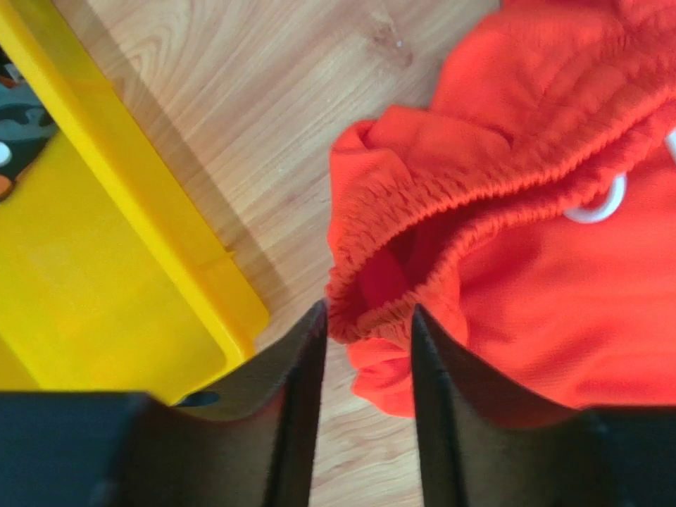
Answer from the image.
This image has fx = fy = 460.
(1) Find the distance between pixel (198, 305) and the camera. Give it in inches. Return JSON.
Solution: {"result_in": 9.4}
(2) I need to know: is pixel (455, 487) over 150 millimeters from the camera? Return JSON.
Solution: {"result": false}
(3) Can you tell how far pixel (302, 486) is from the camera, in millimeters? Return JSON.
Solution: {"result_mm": 105}
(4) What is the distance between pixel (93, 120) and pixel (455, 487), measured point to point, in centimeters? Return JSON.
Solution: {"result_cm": 25.9}
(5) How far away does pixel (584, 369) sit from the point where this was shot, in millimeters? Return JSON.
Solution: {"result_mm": 202}
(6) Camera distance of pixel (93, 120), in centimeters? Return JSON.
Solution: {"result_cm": 25.3}
